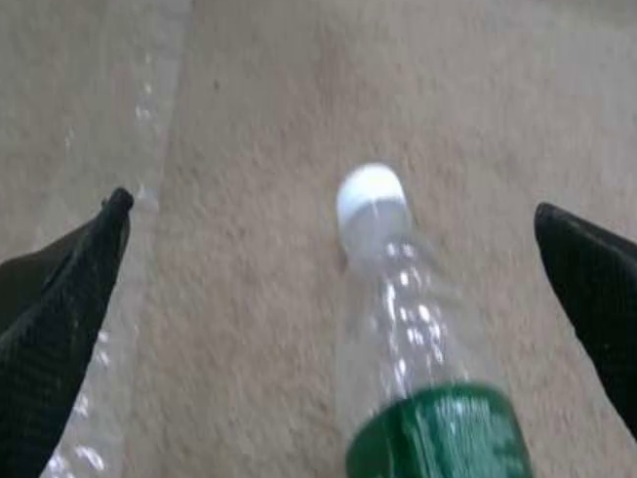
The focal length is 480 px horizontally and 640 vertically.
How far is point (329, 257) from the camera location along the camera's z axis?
244mm

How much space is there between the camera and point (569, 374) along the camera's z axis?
25.0cm

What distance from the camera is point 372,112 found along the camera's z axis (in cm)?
31.4

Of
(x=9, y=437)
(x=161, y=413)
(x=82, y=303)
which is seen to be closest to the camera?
(x=9, y=437)

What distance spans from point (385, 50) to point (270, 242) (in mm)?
176

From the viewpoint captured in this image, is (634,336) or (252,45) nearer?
(634,336)

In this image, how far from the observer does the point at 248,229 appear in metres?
0.238

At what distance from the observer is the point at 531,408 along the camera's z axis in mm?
233

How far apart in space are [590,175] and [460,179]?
0.115m

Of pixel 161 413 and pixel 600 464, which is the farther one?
pixel 600 464

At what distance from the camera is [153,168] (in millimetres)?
240

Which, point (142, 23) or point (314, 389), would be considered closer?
point (314, 389)

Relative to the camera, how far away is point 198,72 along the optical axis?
0.286 m

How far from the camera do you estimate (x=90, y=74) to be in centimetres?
26.1

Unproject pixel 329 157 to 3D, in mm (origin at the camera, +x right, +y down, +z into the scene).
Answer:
(6, -36, 281)

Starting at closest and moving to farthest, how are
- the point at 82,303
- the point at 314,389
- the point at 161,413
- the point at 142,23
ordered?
the point at 82,303
the point at 161,413
the point at 314,389
the point at 142,23

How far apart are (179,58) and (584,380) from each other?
265mm

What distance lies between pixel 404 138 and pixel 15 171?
8.69 inches

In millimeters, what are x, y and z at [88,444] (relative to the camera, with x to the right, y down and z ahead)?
(-84, 56, 171)

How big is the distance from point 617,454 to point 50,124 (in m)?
0.306

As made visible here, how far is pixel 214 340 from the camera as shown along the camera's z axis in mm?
204

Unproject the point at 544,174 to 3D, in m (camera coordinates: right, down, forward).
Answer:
(0.156, -0.034, 0.335)

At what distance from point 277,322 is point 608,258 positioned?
0.144 meters
